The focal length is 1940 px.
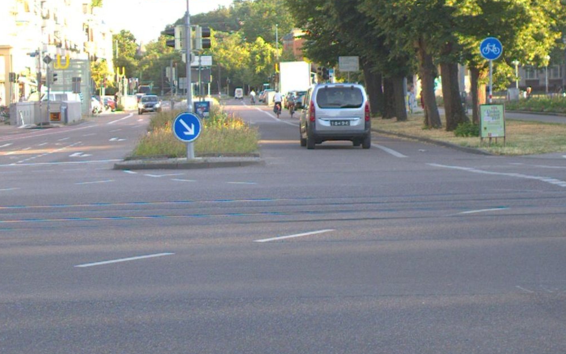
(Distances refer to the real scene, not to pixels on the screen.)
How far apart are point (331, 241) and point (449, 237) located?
1.24m

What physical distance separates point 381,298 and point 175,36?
27.1 m

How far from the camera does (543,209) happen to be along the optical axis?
937 inches

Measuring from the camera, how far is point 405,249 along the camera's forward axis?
18.9 metres

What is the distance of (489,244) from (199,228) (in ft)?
12.8

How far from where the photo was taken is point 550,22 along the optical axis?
57676mm

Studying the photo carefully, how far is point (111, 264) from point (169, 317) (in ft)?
13.3

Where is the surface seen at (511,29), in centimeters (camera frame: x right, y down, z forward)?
(705, -453, 5997)

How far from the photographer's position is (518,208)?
23768mm

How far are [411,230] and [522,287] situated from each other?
17.0 feet

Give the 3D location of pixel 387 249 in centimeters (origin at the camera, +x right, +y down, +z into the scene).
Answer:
(101, 69, 1884)

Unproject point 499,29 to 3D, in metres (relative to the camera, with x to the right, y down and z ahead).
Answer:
(6.72, -4.53, 60.27)

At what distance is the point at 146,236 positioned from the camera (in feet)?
67.4

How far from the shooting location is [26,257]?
1834 cm

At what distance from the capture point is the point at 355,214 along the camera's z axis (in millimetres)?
23545

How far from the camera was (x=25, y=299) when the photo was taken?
14.9 meters

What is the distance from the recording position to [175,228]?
2193 cm

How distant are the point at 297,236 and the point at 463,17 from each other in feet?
136
